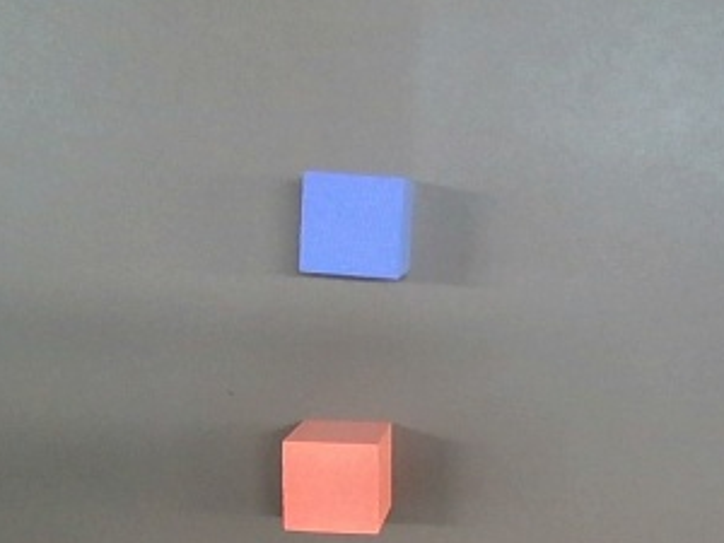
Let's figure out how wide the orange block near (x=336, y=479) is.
7.1 centimetres wide.
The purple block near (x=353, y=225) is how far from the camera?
56.1 centimetres.
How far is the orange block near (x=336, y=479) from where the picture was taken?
Approximately 59.5 centimetres.
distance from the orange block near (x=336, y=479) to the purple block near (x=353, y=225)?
About 15.9 centimetres apart.
